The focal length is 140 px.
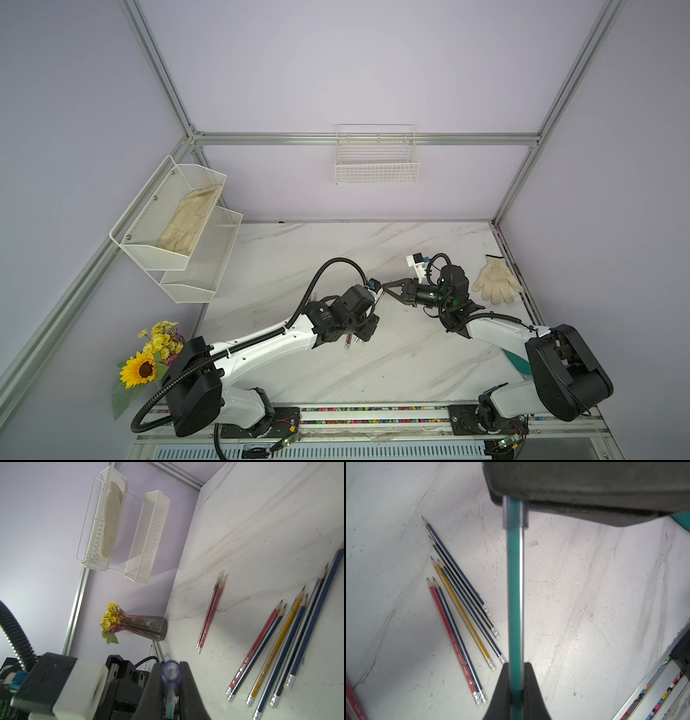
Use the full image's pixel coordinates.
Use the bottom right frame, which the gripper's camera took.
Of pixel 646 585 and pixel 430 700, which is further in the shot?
pixel 646 585

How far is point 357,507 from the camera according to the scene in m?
0.226

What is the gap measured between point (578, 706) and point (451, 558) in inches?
11.41

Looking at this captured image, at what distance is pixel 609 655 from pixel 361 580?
39.7cm

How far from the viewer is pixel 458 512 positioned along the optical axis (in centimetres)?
24.7

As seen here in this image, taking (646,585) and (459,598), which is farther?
(646,585)

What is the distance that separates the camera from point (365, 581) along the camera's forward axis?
211 millimetres

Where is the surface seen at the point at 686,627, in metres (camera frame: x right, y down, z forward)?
(0.316, 0.064, 0.270)

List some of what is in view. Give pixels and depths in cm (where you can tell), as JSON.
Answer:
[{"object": "clear cap", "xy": [514, 514]}, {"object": "teal pencil", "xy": [515, 596], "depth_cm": 6.0}]

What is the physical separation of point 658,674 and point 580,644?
0.148 metres

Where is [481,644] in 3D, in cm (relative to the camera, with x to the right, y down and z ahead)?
(-5.4, 7.3, 21.4)

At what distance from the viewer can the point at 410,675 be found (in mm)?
199

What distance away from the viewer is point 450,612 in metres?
0.217

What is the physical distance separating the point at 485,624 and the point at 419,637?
0.094 m

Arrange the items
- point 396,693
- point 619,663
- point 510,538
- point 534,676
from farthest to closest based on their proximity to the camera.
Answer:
1. point 619,663
2. point 396,693
3. point 534,676
4. point 510,538

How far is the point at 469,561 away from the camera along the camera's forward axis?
0.772ft

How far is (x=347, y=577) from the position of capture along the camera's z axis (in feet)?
0.684

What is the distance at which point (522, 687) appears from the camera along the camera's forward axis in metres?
0.070
